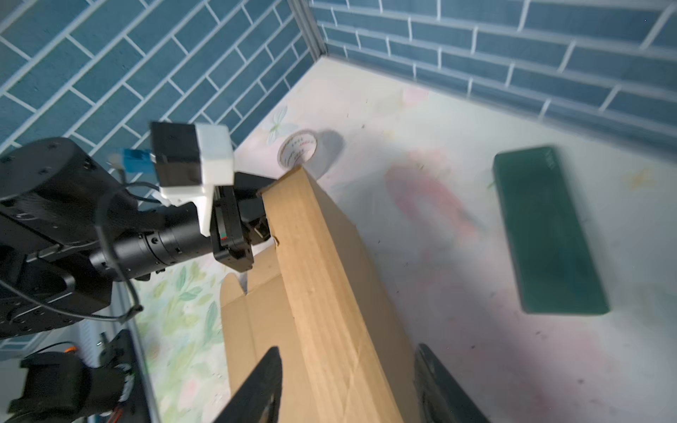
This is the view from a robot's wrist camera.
How far away from the viewer does point column 289, row 259 sit, in meters? About 0.196 metres
How far away from the viewer does point column 419, row 216 sit, in meters? About 0.364 metres
Let me know the depth of point column 306, row 126. Use meters. About 0.543 metres
distance from camera to point column 316, row 388, in meters? About 0.156 metres
